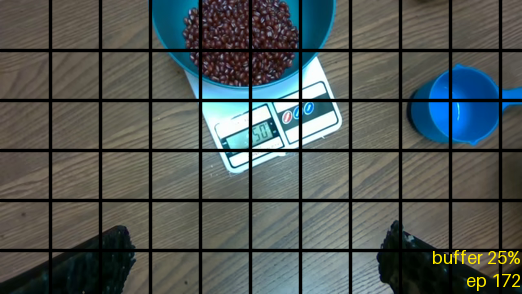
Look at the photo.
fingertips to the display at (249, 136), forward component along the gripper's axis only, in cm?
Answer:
21.9 centimetres
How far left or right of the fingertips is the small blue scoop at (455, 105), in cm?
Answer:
25.8 centimetres to the right
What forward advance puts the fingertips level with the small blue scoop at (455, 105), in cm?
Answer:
26.8 centimetres
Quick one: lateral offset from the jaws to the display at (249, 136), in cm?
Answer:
1.4 centimetres to the left
